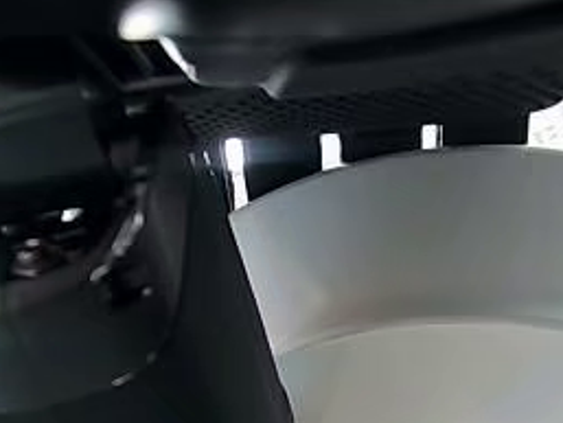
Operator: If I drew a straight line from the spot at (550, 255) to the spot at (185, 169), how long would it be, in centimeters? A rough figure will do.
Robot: roughly 9 cm
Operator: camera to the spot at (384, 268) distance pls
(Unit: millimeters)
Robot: Maybe 129 mm.
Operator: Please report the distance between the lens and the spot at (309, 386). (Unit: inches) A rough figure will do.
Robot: Its depth is about 5 in.
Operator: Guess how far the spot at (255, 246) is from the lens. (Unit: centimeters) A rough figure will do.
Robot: I'd say 14 cm.
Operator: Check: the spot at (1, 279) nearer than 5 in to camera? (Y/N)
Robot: Y
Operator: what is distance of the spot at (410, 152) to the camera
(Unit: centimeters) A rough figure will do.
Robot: 14 cm, roughly.
